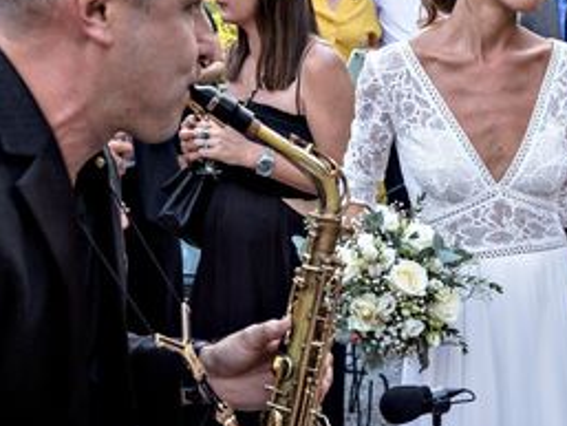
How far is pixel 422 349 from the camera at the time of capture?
2.93 metres

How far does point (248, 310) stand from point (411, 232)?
4.32 ft

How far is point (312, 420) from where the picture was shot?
2.42 m

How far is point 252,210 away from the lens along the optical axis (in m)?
4.09

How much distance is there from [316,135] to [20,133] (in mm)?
2452

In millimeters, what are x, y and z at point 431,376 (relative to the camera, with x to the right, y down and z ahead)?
(442, 488, 3266)

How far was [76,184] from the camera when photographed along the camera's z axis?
1901 millimetres

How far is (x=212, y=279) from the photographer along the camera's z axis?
413 centimetres

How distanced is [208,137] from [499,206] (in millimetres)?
1205

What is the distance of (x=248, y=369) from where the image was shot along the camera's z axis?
250cm

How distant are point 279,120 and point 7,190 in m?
2.49

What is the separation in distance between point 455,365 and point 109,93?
1802mm

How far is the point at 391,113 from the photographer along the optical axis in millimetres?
3433

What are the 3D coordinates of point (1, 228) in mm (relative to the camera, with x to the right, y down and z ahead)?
(-390, 21, 1596)

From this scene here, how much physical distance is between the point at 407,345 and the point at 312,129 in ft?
4.47

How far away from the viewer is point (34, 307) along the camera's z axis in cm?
166

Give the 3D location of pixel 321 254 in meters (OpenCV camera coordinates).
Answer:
(0.09, 0.10, 2.60)

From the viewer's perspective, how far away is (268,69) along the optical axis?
13.6 feet
